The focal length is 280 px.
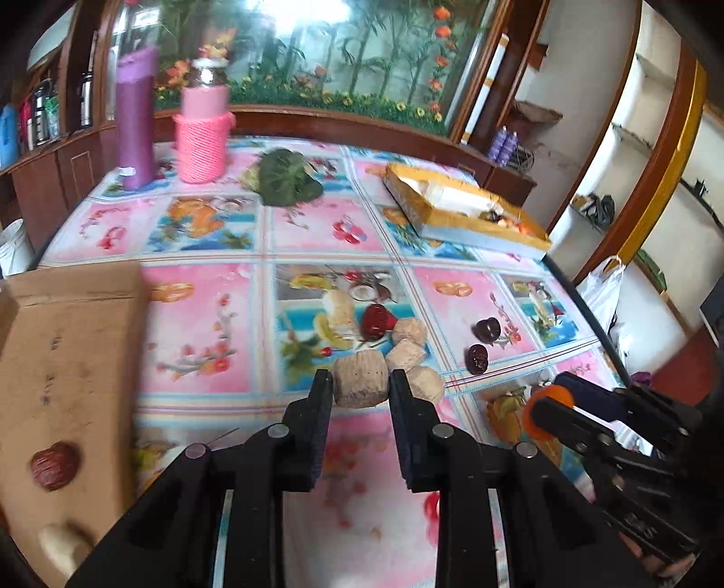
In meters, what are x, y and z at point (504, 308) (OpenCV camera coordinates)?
(0.174, 0.005, 0.307)

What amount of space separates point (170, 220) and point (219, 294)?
146 mm

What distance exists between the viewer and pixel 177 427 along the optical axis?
135 mm

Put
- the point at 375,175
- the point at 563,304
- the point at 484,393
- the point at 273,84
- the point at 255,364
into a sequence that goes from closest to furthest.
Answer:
the point at 255,364
the point at 484,393
the point at 563,304
the point at 375,175
the point at 273,84

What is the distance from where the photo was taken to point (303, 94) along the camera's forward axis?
96.3 cm

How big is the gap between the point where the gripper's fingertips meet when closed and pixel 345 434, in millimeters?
62

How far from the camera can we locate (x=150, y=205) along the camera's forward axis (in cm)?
27.3

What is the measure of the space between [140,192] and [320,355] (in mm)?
368

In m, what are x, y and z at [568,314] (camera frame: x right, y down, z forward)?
(0.326, 0.015, 0.350)

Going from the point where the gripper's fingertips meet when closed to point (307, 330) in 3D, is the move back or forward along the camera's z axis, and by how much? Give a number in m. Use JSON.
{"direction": "forward", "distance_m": 0.085}

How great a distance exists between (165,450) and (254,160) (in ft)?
1.46

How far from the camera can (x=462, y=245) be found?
38.3cm

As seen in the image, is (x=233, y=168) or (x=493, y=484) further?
(x=233, y=168)

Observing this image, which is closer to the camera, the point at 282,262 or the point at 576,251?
the point at 282,262

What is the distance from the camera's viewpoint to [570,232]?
113.3cm

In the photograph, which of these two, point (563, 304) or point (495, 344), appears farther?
point (563, 304)

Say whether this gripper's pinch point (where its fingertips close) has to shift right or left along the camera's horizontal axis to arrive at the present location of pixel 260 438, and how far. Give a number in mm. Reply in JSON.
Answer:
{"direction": "left", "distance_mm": 30}

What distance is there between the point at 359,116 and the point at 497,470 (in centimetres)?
137.3

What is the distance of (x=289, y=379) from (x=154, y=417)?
10.0cm

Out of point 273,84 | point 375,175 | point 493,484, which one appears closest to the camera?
point 493,484

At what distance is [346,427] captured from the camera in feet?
0.56

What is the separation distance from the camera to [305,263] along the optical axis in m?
0.27

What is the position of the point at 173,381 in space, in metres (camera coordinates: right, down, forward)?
(-0.129, 0.052, 0.154)

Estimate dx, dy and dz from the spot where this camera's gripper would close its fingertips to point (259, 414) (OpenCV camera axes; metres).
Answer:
(-0.064, 0.036, 0.029)

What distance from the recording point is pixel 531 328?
11.64 inches

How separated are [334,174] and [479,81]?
125.2cm

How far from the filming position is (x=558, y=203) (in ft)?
4.10
